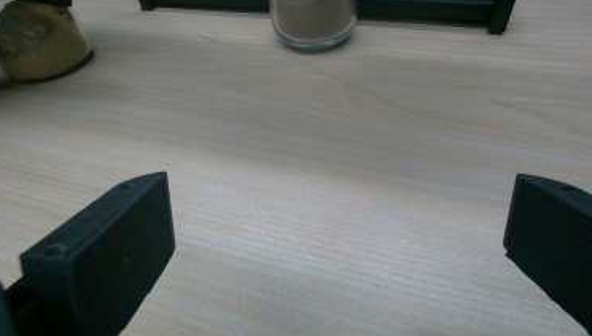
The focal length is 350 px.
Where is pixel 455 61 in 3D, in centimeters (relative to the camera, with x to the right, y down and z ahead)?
(9.3, -6.2, 19.7)

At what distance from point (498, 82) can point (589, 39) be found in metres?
0.08

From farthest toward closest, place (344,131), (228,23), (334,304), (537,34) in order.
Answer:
(228,23) > (537,34) > (344,131) > (334,304)

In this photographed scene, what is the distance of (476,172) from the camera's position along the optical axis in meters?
0.14

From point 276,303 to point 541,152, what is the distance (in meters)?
0.13

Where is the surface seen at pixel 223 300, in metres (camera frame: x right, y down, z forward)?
(-0.024, 0.045, 0.118)

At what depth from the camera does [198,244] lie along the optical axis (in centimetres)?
13.4

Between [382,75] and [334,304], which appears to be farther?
[382,75]

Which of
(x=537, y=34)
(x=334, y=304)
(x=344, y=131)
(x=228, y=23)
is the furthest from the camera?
(x=228, y=23)

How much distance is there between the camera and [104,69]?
228 mm

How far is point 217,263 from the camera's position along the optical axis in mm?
128

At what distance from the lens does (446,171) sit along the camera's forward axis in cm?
14.7

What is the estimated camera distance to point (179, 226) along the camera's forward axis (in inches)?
5.51

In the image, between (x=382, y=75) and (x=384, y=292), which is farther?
(x=382, y=75)

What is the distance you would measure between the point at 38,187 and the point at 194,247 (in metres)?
0.09

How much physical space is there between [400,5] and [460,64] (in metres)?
0.06

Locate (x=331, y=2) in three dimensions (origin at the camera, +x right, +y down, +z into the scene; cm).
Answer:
(2.1, -9.4, 19.3)

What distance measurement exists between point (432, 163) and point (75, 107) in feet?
0.65

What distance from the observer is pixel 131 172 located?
16.4 cm

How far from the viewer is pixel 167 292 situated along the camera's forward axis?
4.80 inches

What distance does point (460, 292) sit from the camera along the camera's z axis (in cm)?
11.3

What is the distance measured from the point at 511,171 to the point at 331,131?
0.08 m

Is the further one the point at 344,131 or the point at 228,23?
the point at 228,23
